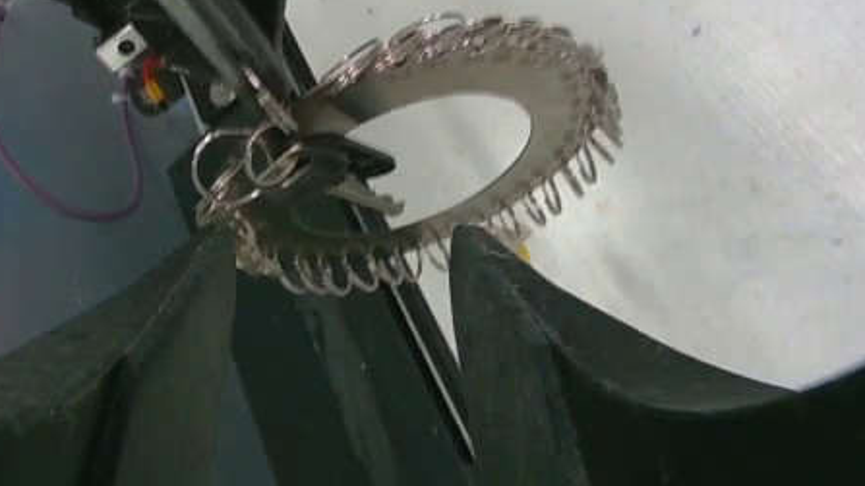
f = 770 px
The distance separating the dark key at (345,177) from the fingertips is 7.4 centimetres.
